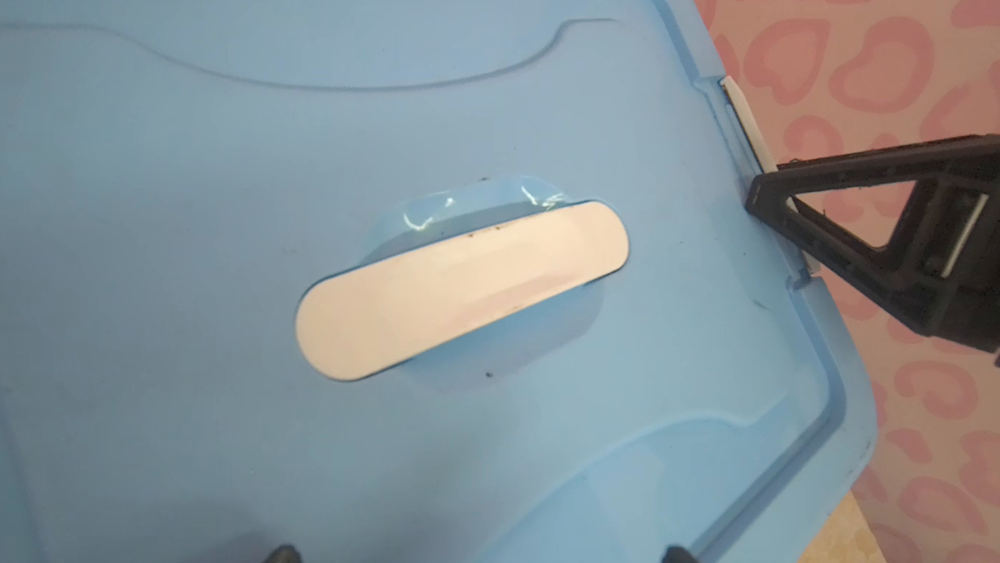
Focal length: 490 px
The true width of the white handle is 0.024 metres.
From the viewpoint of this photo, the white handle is 0.134 metres away.
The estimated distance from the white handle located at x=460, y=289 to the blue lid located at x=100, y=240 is 0.081 metres.
